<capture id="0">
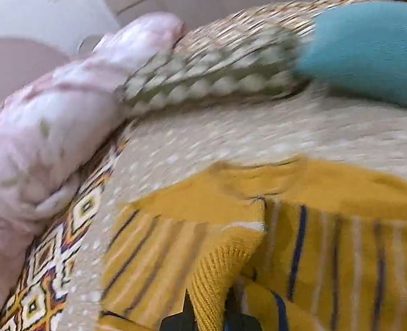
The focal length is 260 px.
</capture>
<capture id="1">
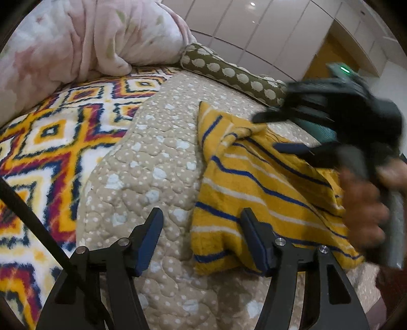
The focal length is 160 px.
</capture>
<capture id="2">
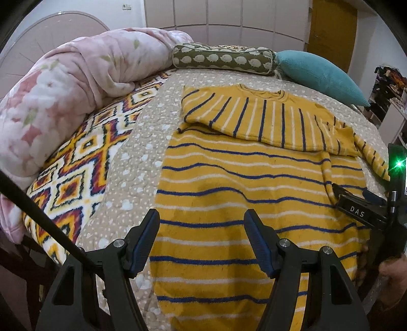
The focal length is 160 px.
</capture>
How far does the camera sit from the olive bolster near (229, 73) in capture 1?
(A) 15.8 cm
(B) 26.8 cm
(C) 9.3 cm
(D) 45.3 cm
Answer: (D)
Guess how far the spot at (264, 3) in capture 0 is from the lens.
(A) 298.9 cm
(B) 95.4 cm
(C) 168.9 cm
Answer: (C)
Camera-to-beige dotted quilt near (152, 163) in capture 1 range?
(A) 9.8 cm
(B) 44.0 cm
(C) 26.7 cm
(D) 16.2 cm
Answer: (D)
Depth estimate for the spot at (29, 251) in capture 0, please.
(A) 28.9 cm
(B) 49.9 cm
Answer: (B)
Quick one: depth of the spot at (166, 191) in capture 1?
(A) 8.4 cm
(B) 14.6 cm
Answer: (B)
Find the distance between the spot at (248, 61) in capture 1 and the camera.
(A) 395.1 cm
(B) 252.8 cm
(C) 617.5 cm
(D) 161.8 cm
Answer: (D)
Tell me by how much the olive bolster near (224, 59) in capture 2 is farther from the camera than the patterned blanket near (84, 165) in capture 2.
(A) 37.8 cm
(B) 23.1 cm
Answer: (B)
